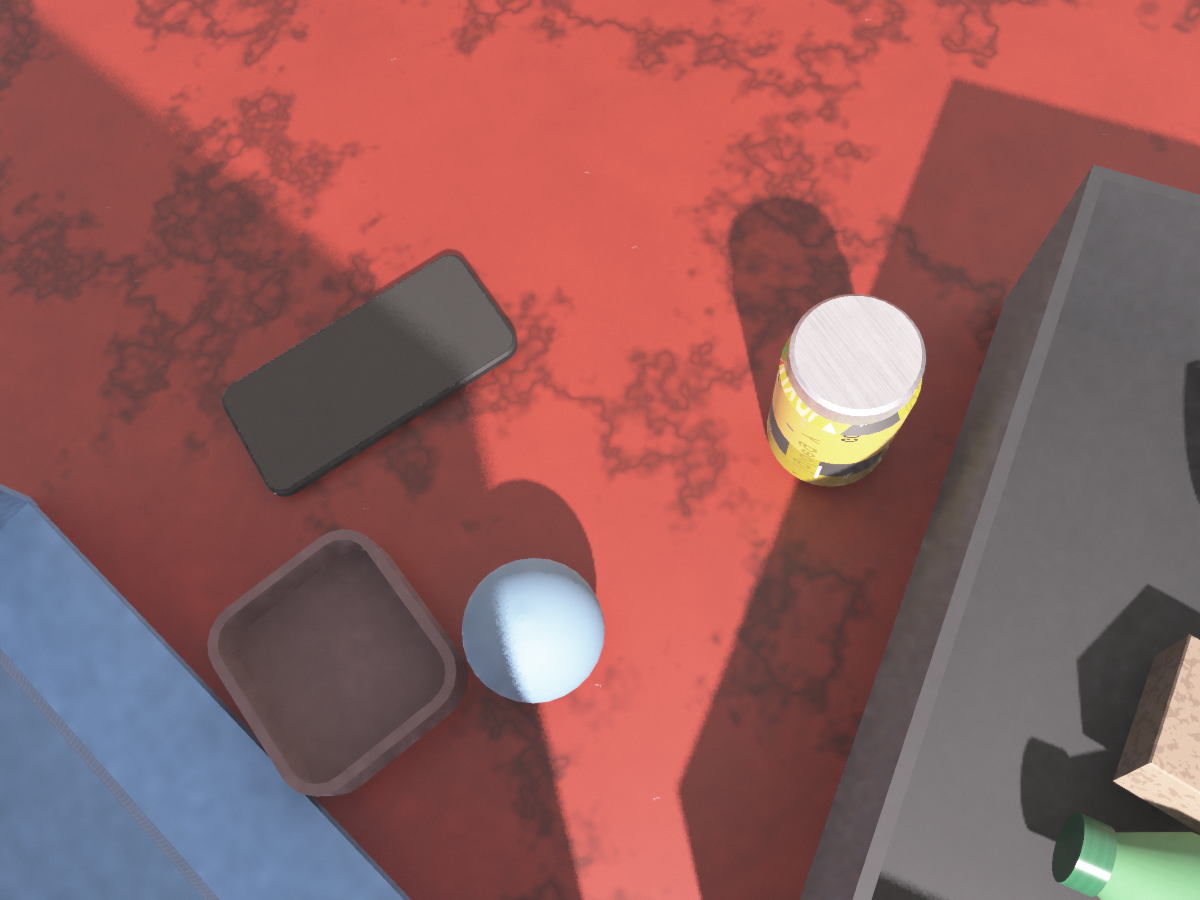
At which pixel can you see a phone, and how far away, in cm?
[368,374], 52.7 cm

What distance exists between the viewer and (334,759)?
0.466 meters

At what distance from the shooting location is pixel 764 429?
505 mm

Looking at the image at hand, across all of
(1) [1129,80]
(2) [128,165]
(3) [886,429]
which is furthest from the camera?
(2) [128,165]

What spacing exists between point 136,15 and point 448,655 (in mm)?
494

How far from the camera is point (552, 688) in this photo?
42.5 centimetres

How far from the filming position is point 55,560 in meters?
0.507

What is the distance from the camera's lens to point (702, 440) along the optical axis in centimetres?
50.6

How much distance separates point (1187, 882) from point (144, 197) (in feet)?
2.115

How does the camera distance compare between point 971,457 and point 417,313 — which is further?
point 417,313

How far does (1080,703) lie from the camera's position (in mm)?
444

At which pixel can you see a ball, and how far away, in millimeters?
(533, 630), 415 millimeters

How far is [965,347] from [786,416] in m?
0.137

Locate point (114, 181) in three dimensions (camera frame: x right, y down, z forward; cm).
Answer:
(-30.4, -16.8, 59.7)

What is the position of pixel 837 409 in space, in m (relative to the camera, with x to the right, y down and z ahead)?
(0.100, -0.017, 0.400)

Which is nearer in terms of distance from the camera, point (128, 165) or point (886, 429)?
point (886, 429)

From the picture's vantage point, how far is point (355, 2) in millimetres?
627

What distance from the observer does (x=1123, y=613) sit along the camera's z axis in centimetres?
45.6

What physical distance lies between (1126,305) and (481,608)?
346 millimetres
